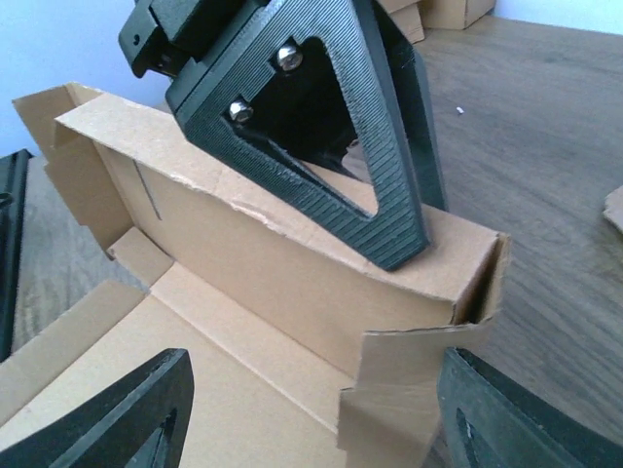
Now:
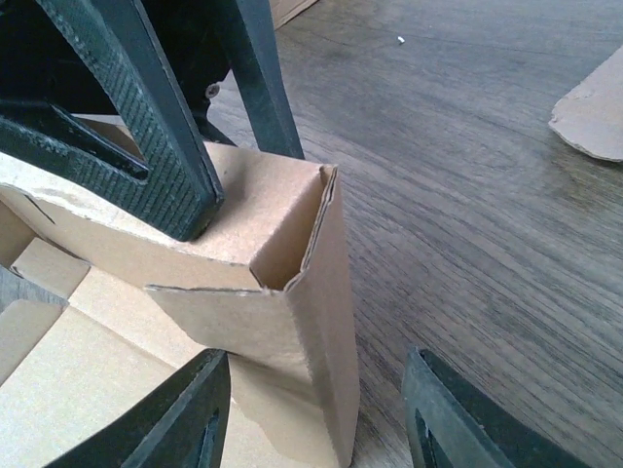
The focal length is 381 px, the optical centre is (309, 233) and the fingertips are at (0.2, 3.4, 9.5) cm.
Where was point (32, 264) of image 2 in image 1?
[126, 250]
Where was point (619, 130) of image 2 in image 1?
out of view
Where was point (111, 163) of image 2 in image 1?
[339, 199]
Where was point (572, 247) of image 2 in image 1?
[622, 323]
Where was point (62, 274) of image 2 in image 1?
[149, 264]
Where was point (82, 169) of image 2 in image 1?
[307, 197]
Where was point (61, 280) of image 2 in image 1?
[148, 269]
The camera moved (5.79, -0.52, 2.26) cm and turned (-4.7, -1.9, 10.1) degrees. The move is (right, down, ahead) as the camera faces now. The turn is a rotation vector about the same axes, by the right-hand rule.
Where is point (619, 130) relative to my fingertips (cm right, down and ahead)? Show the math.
Same point in image 1: out of view, so can't triangulate
Estimated depth ≈ 20.4 cm
Right of the camera ≈ 16.8 cm
Down from the camera ≈ -5.6 cm
Offset = (right, down, depth) - fingertips = (16.8, -5.6, 20.4) - (0.2, 3.4, 9.5) = (16.6, -9.0, 10.9) cm
Is that point where the fingertips would close? no
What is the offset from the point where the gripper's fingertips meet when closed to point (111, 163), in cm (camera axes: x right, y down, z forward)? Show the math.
Same point in image 1: (339, 199)
Lens distortion: small
With the camera's turn undone = (339, 199) rotated by (4.7, 1.9, -10.1) degrees = (343, 161)
Shift in x = 343 - 111 = 232 px
Pixels from centre = 343 - 309 = 34 px
Depth = (focal length * move right - pixels from centre * move ahead) / shift = (381 * 5.79 - 34 * 2.26) / 232 = (2205.99 - 76.84) / 232 = 2129.15 / 232 = 9.2 cm
Right of the camera = (x - centre x) * depth / focal length = (111 - 309) * 9.2 / 381 = -4.8 cm
Down from the camera = (y - centre y) * depth / focal length = (163 - 233) * 9.2 / 381 = -1.7 cm
Offset = (right, down, depth) - fingertips = (-4.8, -1.7, 9.2) - (0.2, 3.4, 9.5) = (-5.0, -5.1, -0.3) cm
Is that point where the fingertips would close? no
